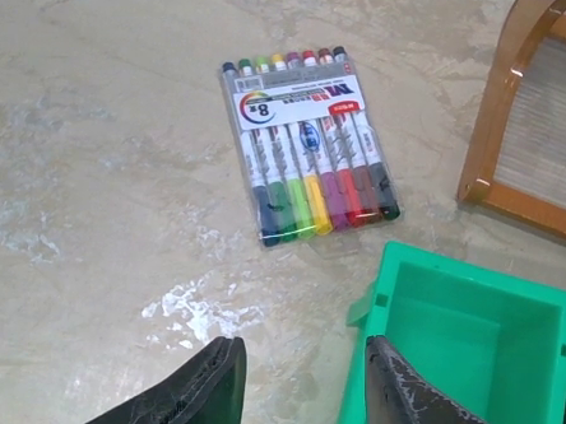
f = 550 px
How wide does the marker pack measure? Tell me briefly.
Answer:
I'd put it at 97 mm.
